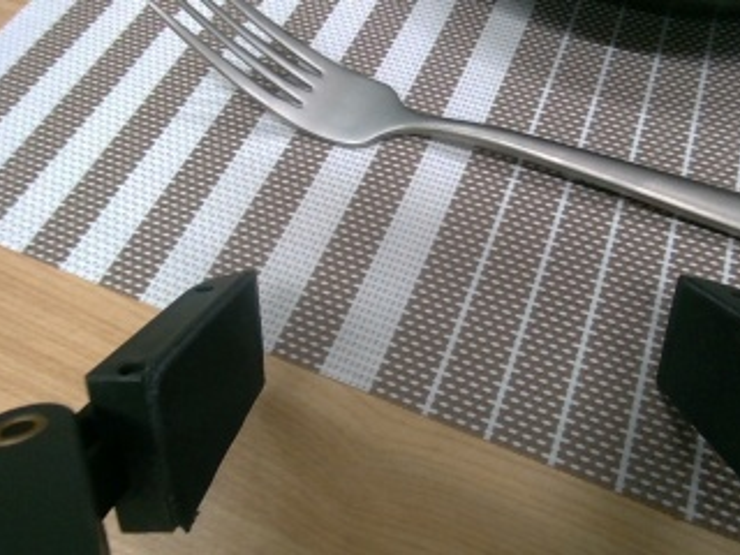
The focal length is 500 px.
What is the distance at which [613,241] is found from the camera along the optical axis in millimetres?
111

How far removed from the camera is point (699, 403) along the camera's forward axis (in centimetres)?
7.5

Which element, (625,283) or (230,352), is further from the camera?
(625,283)

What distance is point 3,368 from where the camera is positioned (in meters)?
0.11

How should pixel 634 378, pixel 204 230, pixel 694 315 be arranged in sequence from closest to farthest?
pixel 694 315
pixel 634 378
pixel 204 230

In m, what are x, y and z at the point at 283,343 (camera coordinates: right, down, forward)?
(-0.018, 0.014, 0.109)

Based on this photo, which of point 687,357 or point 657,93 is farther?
point 657,93

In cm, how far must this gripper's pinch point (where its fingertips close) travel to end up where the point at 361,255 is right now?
2.3

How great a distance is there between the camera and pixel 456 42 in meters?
0.14

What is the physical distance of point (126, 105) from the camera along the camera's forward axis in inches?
5.68

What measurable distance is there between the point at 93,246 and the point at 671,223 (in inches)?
5.37

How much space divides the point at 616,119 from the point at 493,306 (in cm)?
6.3

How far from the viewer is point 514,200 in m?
0.12

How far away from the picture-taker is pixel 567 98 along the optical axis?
129mm

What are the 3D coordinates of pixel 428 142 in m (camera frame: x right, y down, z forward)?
(0.015, -0.035, 0.128)

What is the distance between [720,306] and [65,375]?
125 mm

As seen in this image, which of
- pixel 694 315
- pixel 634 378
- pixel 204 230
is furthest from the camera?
pixel 204 230

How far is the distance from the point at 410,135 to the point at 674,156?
0.217 feet

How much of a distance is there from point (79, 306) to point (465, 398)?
8.8cm

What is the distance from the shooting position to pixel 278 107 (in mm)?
131

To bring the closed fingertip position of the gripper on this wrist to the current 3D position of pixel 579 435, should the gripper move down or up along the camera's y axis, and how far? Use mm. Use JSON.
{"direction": "down", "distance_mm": 24}

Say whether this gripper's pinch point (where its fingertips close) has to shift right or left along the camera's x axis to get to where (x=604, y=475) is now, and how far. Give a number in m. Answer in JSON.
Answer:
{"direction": "right", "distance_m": 0.026}

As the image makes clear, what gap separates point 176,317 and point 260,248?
0.157 feet

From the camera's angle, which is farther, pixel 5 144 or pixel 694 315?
pixel 5 144

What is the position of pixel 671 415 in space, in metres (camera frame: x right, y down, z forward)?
(0.059, 0.027, 0.094)

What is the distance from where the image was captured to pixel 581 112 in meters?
0.13

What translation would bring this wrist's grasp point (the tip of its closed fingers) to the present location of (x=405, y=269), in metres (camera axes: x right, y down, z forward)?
(-0.010, -0.008, 0.002)
